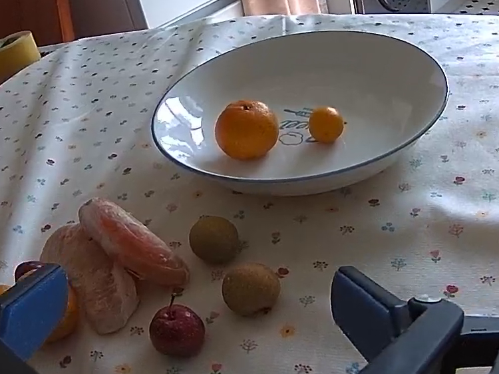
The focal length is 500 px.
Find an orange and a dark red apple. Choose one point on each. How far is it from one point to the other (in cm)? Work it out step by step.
Orange: pixel (248, 128), depth: about 32.1 cm
Dark red apple: pixel (177, 329), depth: about 21.7 cm
Difference across the image: about 10.5 cm
Depth difference = 32.1 - 21.7 = 10.4 cm
Straight-line distance = sqrt(difference across the image^2 + depth difference^2) = sqrt(10.5^2 + 10.4^2) = 14.8 cm
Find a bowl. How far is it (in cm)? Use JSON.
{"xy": [388, 89], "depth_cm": 34.6}
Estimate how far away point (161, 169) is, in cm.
36.3
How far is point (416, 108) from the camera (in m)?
0.307
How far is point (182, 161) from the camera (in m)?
0.311
